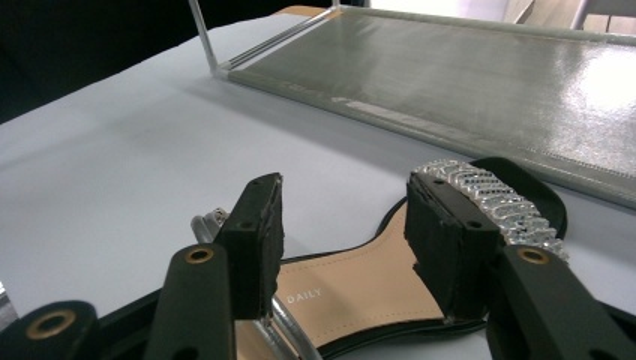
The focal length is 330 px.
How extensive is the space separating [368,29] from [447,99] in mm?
210

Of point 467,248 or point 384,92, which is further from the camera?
point 384,92

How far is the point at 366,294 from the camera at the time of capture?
15.2 cm

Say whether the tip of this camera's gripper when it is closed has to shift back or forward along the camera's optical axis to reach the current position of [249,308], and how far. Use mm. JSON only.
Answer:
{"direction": "back", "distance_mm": 36}

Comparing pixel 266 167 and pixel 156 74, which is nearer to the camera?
pixel 266 167

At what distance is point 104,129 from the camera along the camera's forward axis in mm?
360

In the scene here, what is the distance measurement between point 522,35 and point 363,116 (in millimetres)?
250

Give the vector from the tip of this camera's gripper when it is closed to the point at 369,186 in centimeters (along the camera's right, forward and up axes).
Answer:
(3.1, 13.5, 0.1)

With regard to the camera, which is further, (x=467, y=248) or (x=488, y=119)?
(x=488, y=119)

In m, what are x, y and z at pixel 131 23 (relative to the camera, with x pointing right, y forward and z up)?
(-0.652, 1.133, 0.548)

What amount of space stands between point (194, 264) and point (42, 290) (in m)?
0.227

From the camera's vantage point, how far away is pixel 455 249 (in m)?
0.073

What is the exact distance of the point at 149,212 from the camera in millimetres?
257

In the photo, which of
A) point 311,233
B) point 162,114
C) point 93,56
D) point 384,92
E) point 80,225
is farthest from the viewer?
point 93,56

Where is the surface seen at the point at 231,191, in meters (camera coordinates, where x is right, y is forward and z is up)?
(-0.069, 0.262, -0.009)

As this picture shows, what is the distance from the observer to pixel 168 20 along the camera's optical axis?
1203 millimetres

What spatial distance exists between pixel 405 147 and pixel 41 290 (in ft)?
0.931

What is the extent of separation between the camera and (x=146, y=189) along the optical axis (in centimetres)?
27.7

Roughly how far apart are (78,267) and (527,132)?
356mm

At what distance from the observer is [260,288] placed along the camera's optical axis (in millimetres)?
75

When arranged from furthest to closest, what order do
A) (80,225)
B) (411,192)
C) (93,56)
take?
1. (93,56)
2. (80,225)
3. (411,192)

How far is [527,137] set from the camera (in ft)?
0.861

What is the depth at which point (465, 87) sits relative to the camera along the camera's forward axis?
32.5cm

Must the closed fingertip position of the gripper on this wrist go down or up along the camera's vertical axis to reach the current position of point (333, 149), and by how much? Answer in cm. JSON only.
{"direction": "up", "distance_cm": 3.3}

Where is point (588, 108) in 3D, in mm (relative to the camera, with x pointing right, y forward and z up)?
(234, 279, 61)

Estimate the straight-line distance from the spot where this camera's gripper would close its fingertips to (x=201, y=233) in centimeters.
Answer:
5.7

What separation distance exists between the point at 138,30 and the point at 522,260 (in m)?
1.401
